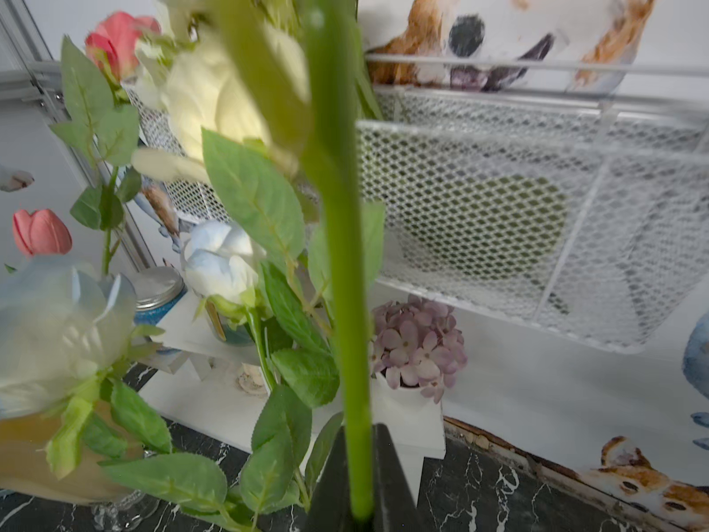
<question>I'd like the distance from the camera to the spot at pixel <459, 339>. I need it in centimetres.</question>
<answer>26.4 centimetres</answer>
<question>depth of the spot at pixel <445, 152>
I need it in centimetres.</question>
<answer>15.6 centimetres</answer>
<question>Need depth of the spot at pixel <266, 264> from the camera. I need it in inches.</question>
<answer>6.3 inches</answer>
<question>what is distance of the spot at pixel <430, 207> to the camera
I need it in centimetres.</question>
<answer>17.8 centimetres</answer>
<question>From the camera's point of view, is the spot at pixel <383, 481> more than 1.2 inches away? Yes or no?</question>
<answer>Yes</answer>
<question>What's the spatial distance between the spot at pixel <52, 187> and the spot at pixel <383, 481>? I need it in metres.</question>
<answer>0.744 metres</answer>
